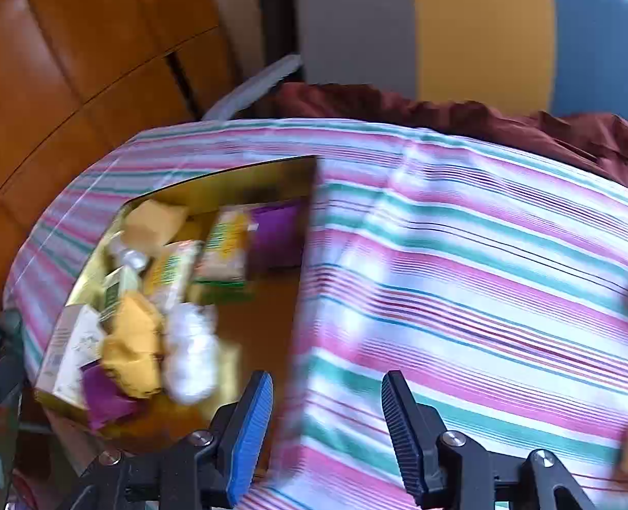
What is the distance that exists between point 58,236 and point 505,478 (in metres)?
0.770

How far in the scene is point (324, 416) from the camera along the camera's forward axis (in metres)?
0.196

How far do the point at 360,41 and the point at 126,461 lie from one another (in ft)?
3.332

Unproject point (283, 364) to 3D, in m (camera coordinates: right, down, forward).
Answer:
(-0.024, 0.084, 0.230)

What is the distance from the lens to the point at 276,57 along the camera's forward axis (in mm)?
984

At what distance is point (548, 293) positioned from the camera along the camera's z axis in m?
0.212

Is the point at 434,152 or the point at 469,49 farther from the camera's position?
the point at 469,49

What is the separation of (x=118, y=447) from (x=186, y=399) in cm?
11.5

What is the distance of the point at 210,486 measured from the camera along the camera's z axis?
0.182 ft

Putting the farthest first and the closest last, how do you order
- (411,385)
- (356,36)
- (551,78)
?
(356,36), (551,78), (411,385)

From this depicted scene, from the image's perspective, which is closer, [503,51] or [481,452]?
[481,452]

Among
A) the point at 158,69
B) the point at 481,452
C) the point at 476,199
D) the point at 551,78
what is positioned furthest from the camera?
the point at 158,69

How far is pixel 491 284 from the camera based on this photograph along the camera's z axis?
23.0cm

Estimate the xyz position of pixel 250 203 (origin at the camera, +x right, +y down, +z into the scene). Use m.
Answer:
(-0.074, -0.060, 0.360)

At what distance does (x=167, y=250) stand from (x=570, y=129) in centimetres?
63.9

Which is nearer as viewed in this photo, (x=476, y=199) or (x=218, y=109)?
(x=476, y=199)

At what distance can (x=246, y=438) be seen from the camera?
2.99 inches

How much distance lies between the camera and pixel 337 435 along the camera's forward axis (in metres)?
0.184

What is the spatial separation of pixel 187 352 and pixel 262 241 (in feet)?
0.381

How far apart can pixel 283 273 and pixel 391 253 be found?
0.099 meters

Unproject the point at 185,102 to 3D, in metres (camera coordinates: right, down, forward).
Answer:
(-0.522, -0.634, 1.101)

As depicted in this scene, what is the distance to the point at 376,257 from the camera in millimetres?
275

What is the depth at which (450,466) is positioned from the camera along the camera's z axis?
60 millimetres
